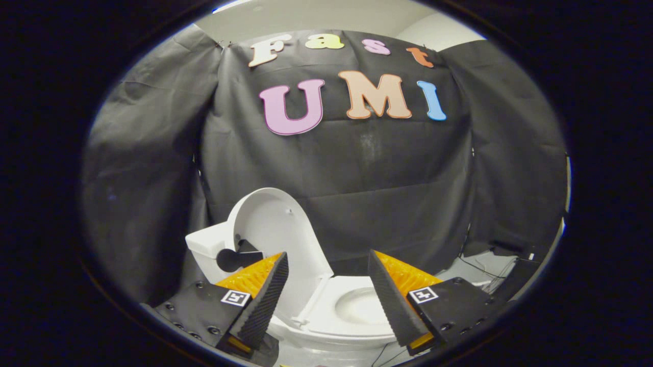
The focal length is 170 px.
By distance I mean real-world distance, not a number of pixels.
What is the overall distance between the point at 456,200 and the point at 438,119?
21.44 inches

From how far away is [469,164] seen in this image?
77.3 cm

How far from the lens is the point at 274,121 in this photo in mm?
654

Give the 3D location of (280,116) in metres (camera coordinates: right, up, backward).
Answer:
(-0.220, 0.375, -0.652)

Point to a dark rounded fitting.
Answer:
(234, 257)

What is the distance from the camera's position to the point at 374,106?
66.3cm

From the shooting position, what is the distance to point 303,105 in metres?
0.649

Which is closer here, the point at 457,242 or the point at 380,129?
the point at 380,129

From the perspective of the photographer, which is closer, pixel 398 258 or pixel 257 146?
pixel 257 146

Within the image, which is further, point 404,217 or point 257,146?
point 404,217

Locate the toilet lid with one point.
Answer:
[273,225]

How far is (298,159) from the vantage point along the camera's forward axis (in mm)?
693

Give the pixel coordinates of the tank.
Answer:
[206, 250]

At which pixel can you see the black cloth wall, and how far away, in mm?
[387,194], 748 mm

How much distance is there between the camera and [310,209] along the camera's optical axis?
717mm

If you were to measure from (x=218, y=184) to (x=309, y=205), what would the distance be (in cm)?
43.8

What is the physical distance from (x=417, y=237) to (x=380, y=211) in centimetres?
29.2

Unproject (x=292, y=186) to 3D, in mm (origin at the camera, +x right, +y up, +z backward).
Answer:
(-162, 19, -703)

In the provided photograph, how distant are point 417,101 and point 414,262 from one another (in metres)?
1.024

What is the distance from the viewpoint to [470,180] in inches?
31.08

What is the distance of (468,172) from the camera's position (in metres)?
0.779

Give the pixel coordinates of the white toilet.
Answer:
(327, 325)
